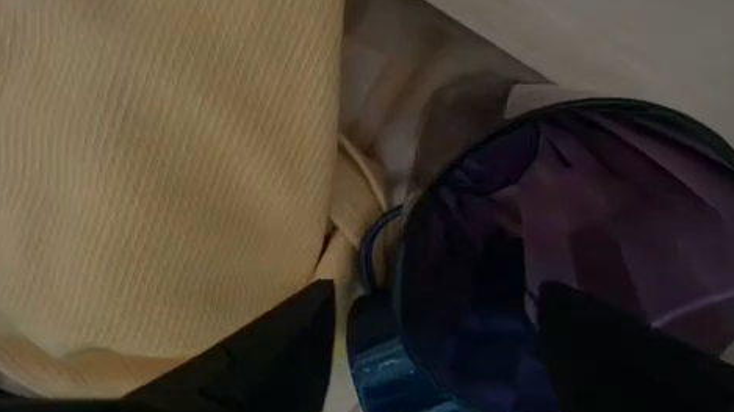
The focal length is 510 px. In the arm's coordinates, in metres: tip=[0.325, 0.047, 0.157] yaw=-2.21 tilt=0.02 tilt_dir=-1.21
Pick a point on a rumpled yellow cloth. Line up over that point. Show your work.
Rumpled yellow cloth: at (115, 154)
Where the gripper would land: (416, 153)
Offset right in the picture ≈ -0.119 m
Offset up in the picture ≈ 0.016 m
Picture right, in the arm's axes = (cos(yaw), sin(yaw)) = (cos(-2.21), sin(-2.21)) = (-0.597, -0.803)
Picture up, in the arm's axes = (-sin(yaw), cos(yaw)) = (0.803, -0.597)
Move = offset right · picture right + offset up · picture up = -0.119 · (-0.597, -0.803) + 0.016 · (0.803, -0.597) = (0.084, 0.086) m
New position = tip + move = (0.325, 0.047) + (0.084, 0.086) = (0.409, 0.133) m
Distance to move = √(0.084² + 0.086²) = 0.120 m
Lined up already (within 0.02 m)? 0.120 ≥ 0.02, so no
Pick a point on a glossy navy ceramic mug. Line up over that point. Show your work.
Glossy navy ceramic mug: at (404, 389)
Where the gripper would land: (416, 153)
Offset right in the picture ≈ -0.008 m
Offset up in the picture ≈ -0.096 m
Picture right, in the arm's axes = (cos(yaw), sin(yaw)) = (cos(-2.21), sin(-2.21)) = (-0.597, -0.803)
Picture up, in the arm's axes = (-sin(yaw), cos(yaw)) = (0.803, -0.597)
Move = offset right · picture right + offset up · picture up = -0.008 · (-0.597, -0.803) + (-0.096) · (0.803, -0.597) = (-0.072, 0.064) m
New position = tip + move = (0.325, 0.047) + (-0.072, 0.064) = (0.253, 0.111) m
Distance to move = √((-0.072)² + 0.064²) = 0.096 m
Lined up already (within 0.02 m)? 0.096 ≥ 0.02, so no
